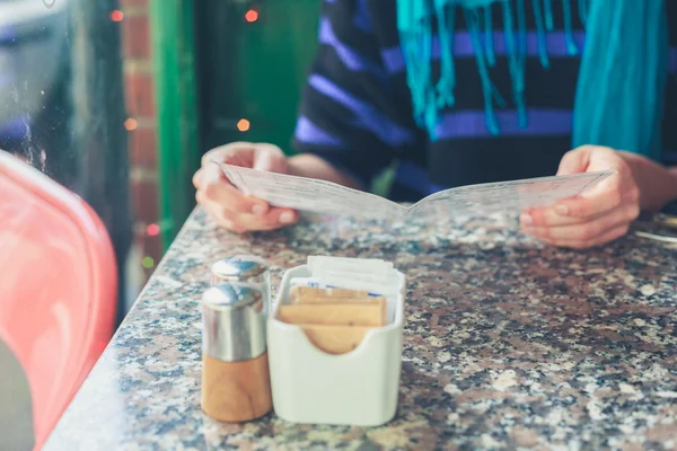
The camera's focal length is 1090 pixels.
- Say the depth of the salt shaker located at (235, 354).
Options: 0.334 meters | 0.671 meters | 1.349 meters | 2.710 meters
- 0.671 meters
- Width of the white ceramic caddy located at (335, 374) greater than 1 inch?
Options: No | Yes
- Yes
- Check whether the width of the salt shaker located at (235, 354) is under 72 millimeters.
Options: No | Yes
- Yes
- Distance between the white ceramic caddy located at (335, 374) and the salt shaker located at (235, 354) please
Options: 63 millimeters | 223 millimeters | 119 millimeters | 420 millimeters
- 63 millimeters
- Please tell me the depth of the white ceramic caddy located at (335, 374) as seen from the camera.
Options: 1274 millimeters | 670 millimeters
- 670 millimeters
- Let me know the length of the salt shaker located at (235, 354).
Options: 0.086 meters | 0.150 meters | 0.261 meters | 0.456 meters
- 0.086 meters
